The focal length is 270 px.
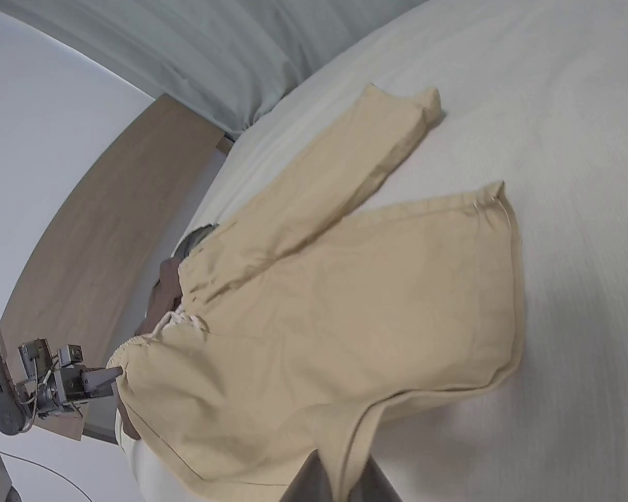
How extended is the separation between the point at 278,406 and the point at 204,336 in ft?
0.55

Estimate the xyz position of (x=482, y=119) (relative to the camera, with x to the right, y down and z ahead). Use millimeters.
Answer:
(142, -122, 203)

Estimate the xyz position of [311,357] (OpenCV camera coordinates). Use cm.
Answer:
(-0.2, 7.5, 18.1)

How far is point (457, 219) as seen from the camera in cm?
16.9

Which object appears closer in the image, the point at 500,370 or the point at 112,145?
the point at 500,370

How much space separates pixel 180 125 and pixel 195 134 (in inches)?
3.47

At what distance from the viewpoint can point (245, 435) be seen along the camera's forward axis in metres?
0.18

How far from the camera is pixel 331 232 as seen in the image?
0.27 meters

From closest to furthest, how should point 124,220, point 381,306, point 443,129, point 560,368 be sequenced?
point 560,368, point 381,306, point 443,129, point 124,220

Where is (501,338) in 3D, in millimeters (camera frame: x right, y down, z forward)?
(91, 39, 106)

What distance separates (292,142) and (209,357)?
1.559 feet

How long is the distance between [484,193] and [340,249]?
0.12m

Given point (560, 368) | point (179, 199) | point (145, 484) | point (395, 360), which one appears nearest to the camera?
point (560, 368)

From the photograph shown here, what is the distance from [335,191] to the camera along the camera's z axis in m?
0.26

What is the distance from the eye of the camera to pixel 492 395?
9.8 centimetres

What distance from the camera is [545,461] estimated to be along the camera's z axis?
0.209 ft

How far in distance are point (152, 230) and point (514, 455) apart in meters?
1.21

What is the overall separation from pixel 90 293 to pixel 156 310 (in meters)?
0.51

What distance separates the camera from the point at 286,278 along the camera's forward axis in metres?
0.27

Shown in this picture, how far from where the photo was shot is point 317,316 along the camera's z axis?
0.20 m

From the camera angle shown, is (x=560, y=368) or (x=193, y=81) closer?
(x=560, y=368)

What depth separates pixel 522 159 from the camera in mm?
153

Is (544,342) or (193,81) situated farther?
(193,81)
